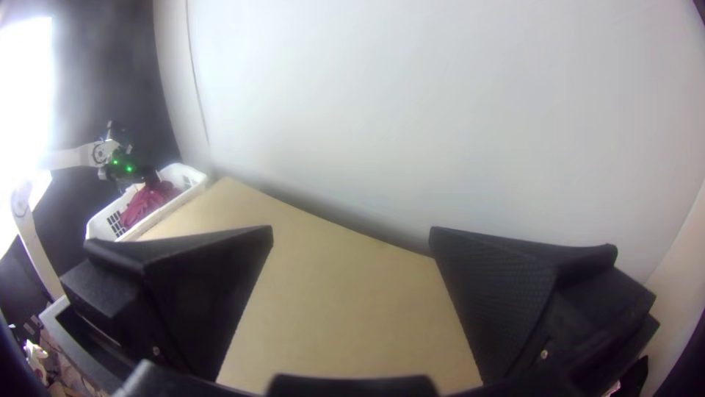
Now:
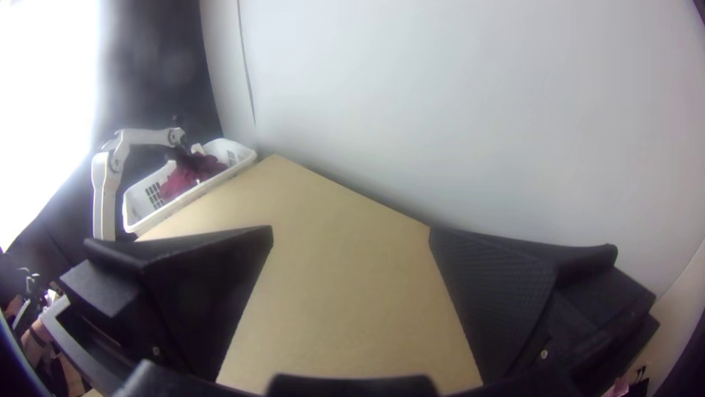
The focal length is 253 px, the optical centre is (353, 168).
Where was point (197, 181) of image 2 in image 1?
[154, 207]
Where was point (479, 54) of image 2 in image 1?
[420, 59]
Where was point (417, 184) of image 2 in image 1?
[368, 198]
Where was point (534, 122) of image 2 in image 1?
[483, 125]
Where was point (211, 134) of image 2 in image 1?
[167, 158]
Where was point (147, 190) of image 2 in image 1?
[109, 219]
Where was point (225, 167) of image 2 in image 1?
[180, 192]
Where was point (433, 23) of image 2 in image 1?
[371, 31]
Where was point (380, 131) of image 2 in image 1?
[326, 147]
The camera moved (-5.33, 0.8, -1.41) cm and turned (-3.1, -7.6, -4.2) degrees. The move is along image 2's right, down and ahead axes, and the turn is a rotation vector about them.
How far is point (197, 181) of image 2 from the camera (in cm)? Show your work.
In image 1: (154, 207)
Lens distortion: too large to triangulate
Depth by eye ≈ 83.2 cm
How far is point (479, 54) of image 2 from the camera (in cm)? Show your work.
In image 1: (420, 59)
Lens distortion: too large to triangulate
Depth by eye ≈ 43.9 cm
